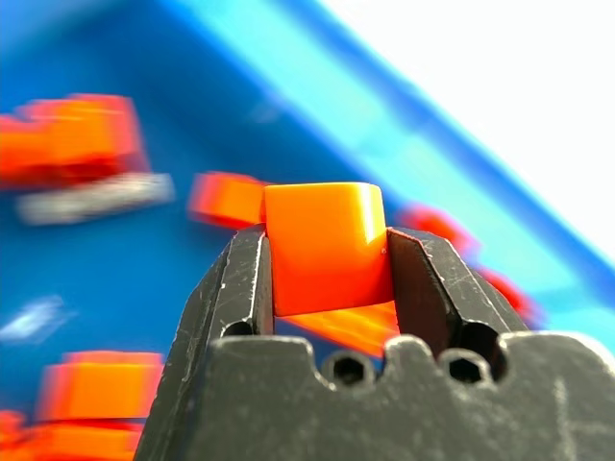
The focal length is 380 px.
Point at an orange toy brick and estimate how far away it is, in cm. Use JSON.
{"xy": [328, 268], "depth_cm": 9.4}
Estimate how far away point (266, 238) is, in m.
0.09
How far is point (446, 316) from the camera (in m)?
0.07
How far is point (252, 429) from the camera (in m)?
0.04
